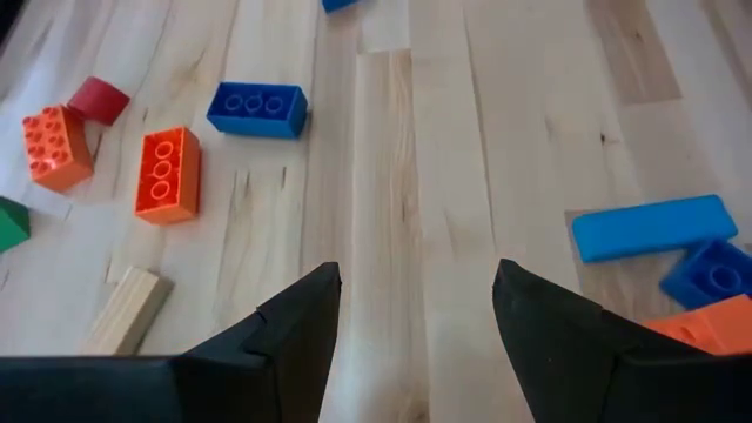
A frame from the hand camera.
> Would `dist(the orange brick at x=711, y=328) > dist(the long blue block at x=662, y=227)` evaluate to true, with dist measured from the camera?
No.
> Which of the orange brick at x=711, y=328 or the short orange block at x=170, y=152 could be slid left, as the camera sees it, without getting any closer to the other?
The short orange block.
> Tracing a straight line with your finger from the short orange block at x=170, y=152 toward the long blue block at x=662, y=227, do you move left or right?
Right.
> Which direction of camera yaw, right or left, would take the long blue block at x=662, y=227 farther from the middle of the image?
Left.
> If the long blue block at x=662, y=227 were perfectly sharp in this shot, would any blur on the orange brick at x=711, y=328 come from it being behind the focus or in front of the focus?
In front of the focus.
